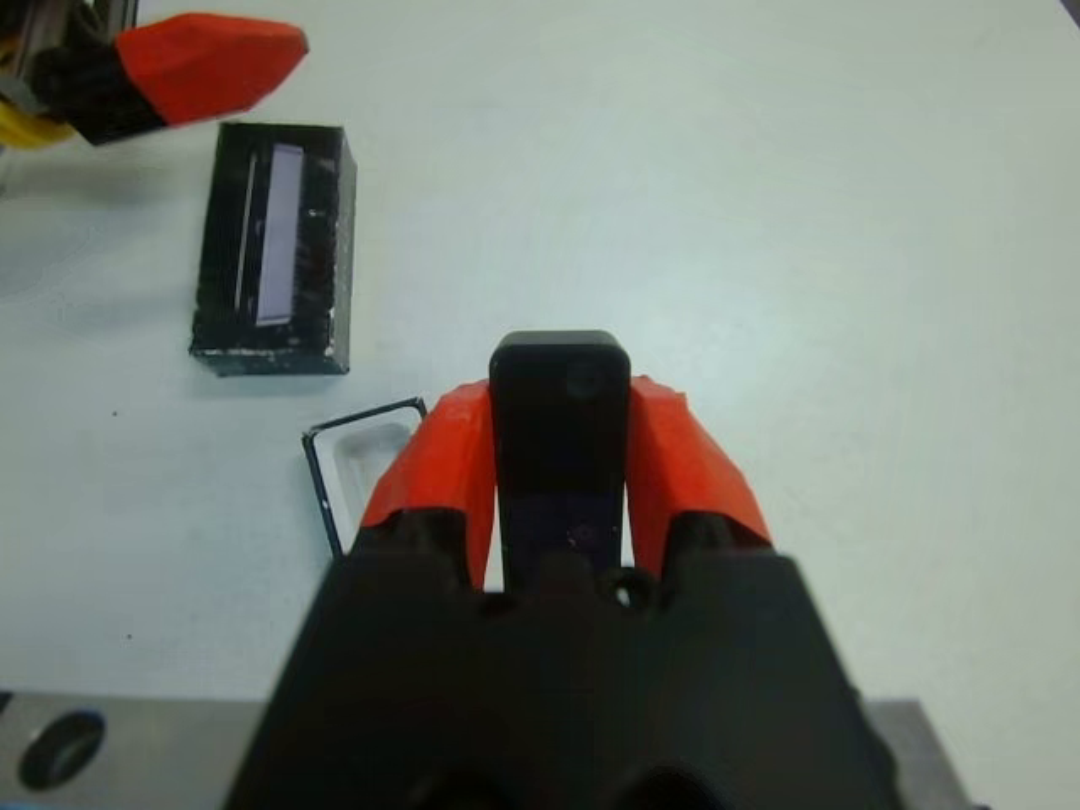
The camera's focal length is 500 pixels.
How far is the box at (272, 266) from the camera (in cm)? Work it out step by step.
True size ≈ 10.8 cm
Opposite edges: (268, 373), (278, 126)
Size in the image = √((278 − 268)² + (373 − 126)²) = 247 px
Distance = focal length × true size / size in the image = 500 × 10.8 / 247 = 21.9 cm
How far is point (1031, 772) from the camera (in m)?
0.22
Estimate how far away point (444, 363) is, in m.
0.23
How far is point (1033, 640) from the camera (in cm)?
23.8
